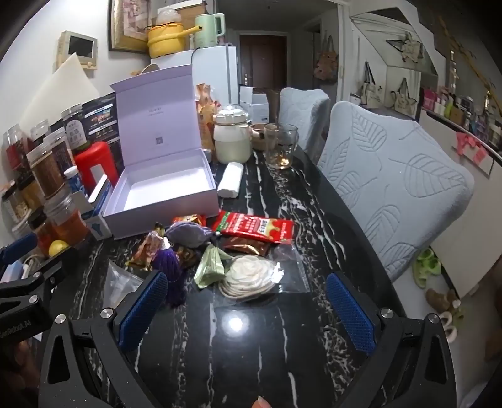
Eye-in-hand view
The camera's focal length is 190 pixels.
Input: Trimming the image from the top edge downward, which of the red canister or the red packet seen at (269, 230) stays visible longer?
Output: the red packet
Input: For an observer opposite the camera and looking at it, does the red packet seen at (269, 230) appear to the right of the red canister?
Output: no
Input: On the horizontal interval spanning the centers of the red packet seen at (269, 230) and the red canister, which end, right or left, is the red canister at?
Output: left
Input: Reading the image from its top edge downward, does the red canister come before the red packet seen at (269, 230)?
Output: yes
